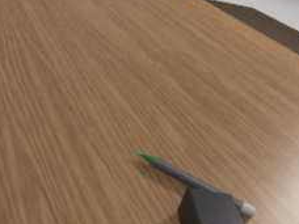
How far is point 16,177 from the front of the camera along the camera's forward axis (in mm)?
240

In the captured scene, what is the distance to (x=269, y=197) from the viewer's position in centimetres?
30.9

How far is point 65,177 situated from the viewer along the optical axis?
0.26 metres

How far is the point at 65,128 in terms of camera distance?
1.011ft

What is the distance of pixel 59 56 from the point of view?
0.43m

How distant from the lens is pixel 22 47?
42.8cm

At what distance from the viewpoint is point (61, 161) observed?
269 mm

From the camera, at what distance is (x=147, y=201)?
25.9cm

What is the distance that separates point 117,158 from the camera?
29.4 cm
